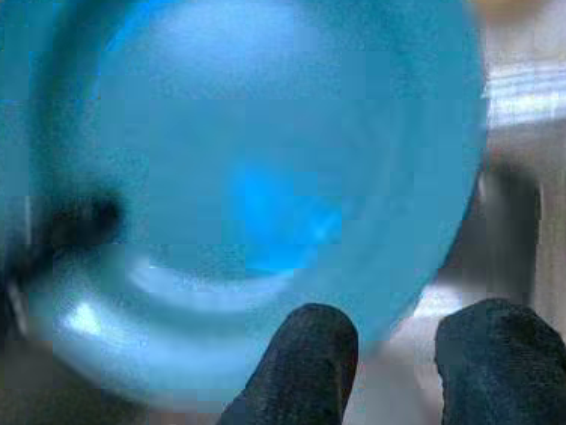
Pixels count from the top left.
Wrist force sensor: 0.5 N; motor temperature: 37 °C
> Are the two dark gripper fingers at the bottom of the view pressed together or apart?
The two dark fingers are apart, with a gap between them.
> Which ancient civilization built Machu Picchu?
Machu Picchu was built by the Inca in the 15th century.
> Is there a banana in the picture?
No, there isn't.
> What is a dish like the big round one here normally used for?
It is normally used for holding or serving food.
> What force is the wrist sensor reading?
The wrist force sensor is reading 0.5 N.
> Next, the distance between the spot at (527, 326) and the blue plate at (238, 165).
Just about 19.4 cm.
